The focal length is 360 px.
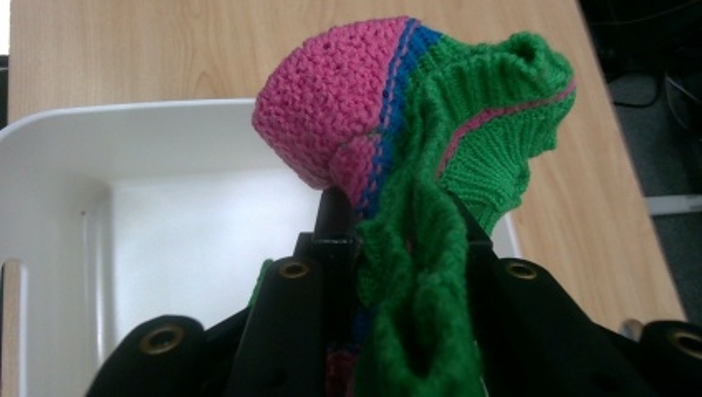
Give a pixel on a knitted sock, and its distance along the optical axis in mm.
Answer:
(414, 149), 86 mm

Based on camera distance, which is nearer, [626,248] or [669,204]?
[626,248]

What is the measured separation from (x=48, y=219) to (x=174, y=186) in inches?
2.97

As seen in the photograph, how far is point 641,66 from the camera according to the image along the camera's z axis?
1.43 m

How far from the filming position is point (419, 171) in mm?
83

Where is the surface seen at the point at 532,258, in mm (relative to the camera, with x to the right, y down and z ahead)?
(180, 60, 355)

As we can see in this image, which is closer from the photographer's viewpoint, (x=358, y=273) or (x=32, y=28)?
(x=358, y=273)

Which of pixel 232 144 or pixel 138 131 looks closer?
pixel 138 131

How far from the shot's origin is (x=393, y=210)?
0.08 meters

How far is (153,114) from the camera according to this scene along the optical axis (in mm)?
191

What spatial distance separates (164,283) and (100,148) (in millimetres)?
96

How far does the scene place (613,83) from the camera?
1442 millimetres

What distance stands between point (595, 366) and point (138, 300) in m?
0.26

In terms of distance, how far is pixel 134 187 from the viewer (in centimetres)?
25.0

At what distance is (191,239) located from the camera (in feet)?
0.84

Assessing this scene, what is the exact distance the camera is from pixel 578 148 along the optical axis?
41.7 cm

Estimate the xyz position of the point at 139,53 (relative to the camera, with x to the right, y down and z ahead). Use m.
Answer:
(-0.162, -0.111, 0.275)

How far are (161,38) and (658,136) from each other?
5.985 ft
